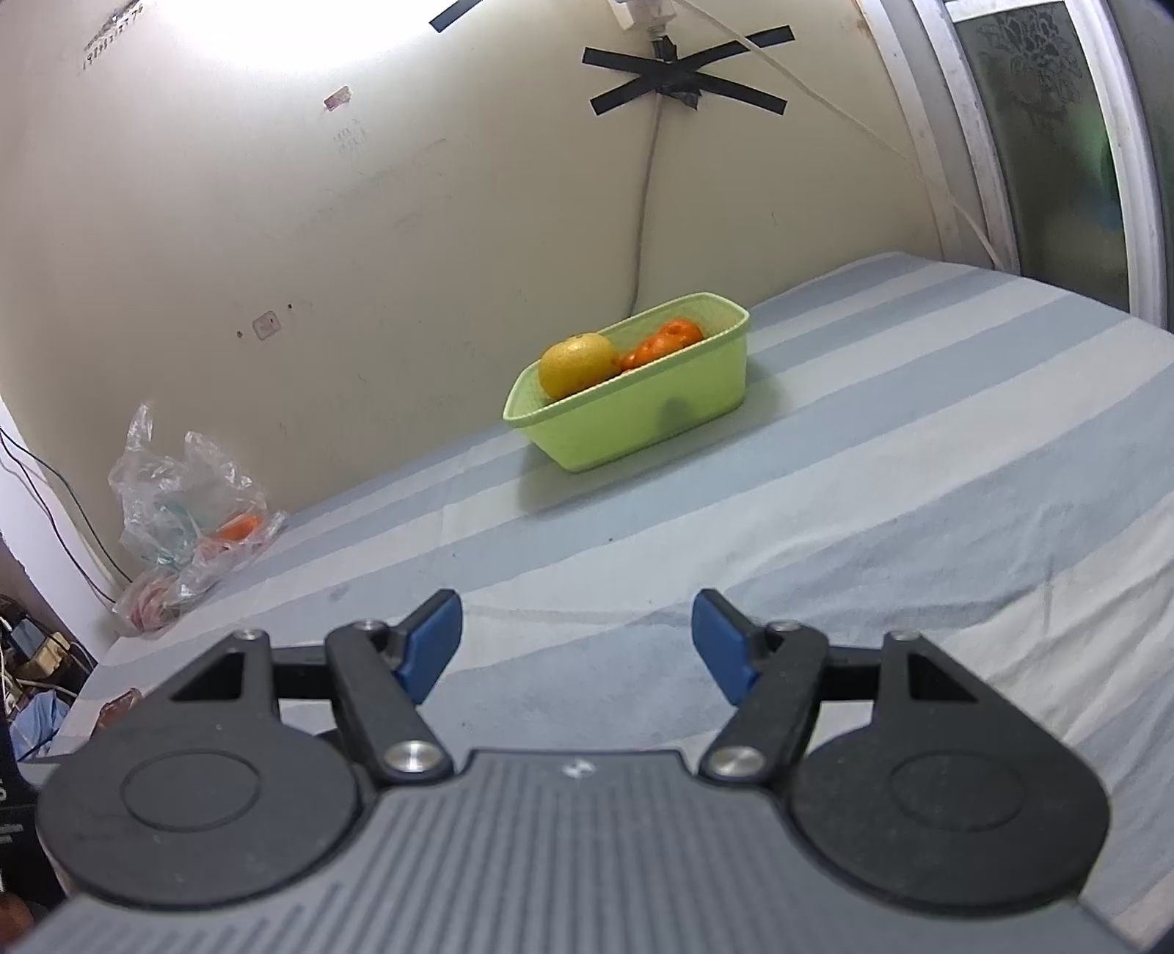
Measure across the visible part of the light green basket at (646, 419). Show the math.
Real size ~ 15.1 cm
Edge pixels: (522, 432), (745, 336)
Apparent size = sqrt((745 - 522)**2 + (432 - 336)**2) = 243 px
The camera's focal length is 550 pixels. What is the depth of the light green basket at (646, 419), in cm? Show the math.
Distance from the camera = focal length * real size / apparent size = 550 * 15.1 / 243 = 34.2 cm
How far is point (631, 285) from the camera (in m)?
0.535
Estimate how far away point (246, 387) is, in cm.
56.4
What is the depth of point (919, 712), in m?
0.058
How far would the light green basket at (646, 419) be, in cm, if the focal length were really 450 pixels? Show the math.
Distance from the camera = focal length * real size / apparent size = 450 * 15.1 / 243 = 28.0 cm
